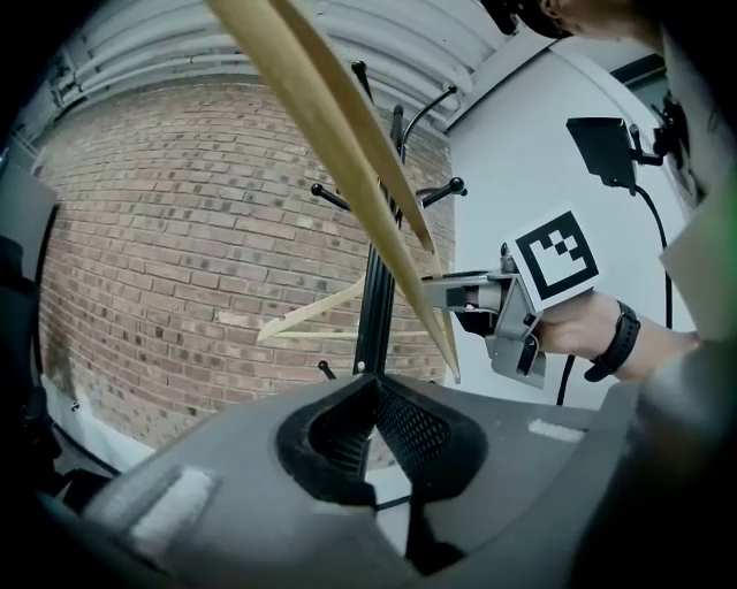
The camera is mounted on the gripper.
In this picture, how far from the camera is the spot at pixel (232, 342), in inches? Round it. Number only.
20
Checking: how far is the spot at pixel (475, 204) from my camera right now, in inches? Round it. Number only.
32
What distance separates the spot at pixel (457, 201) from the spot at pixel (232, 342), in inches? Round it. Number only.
53
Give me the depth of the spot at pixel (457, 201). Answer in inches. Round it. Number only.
37
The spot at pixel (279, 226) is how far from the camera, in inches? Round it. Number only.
23
